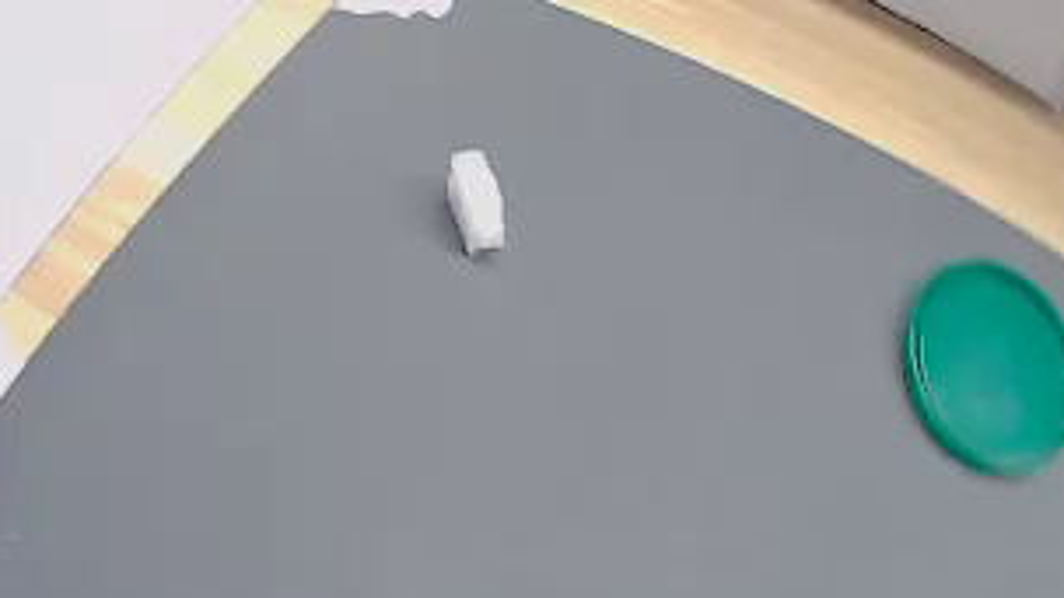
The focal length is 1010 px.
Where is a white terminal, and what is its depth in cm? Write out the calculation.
Location: (470, 190)
Edges: (463, 151), (488, 249)
Apparent size = √((488 - 463)² + (249 - 151)²) = 101 px
Real size ≈ 3.3 cm
Depth = focal length · real size / apparent size = 1010 · 3.3 / 101 = 33.0 cm
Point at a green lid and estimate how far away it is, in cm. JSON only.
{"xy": [992, 358], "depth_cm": 31.1}
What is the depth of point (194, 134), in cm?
36.3
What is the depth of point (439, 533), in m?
0.280
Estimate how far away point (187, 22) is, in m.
0.361
